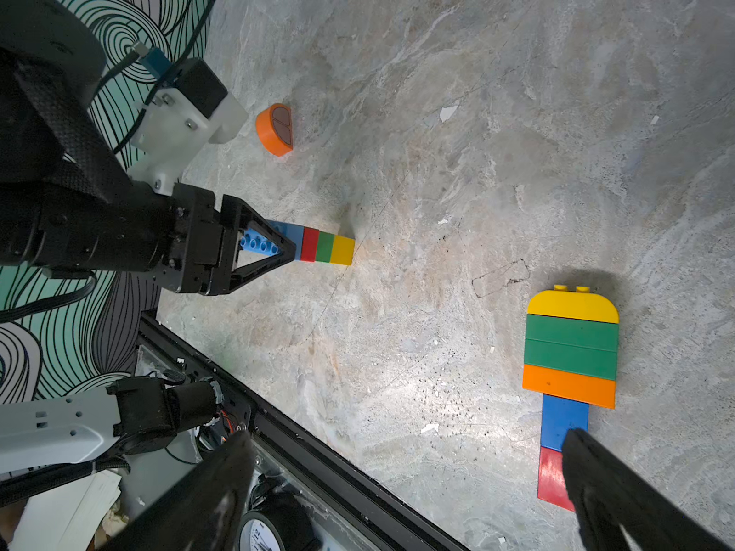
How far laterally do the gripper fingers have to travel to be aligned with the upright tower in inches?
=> left 3.3
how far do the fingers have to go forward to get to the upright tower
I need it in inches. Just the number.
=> 10.4
